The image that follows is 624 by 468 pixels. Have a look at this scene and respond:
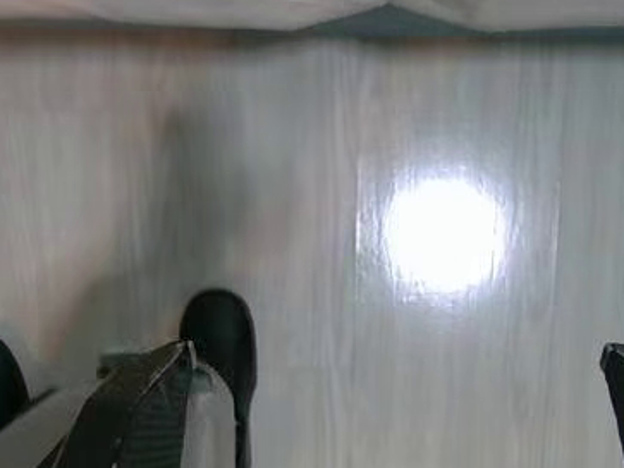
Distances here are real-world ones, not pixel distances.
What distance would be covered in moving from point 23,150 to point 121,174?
91 millimetres

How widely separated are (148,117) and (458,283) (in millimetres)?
323

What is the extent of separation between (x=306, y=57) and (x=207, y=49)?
0.295ft

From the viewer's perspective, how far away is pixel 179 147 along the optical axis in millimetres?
650

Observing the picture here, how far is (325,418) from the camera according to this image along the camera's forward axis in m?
0.671

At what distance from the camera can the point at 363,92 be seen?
64.9cm

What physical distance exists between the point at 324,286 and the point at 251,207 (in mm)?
100

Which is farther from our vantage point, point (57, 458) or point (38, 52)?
point (38, 52)

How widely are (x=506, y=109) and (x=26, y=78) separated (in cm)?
43.7

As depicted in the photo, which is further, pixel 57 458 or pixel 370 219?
pixel 370 219

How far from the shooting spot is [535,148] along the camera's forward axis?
647 millimetres

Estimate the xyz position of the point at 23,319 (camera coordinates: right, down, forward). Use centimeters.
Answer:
(-26.8, 7.9, 65.7)

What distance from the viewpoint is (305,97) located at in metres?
0.648

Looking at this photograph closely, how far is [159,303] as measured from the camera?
2.172 feet

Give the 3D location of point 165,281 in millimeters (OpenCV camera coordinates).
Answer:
(-137, 44, 660)

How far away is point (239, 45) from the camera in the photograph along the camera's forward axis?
0.643 meters

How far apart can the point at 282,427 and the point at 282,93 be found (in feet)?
1.042

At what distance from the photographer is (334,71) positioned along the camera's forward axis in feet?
2.125

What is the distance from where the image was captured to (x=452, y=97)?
647 millimetres

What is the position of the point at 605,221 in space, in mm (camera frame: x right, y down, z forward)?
(279, -13, 649)

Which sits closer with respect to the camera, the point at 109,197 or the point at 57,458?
the point at 57,458
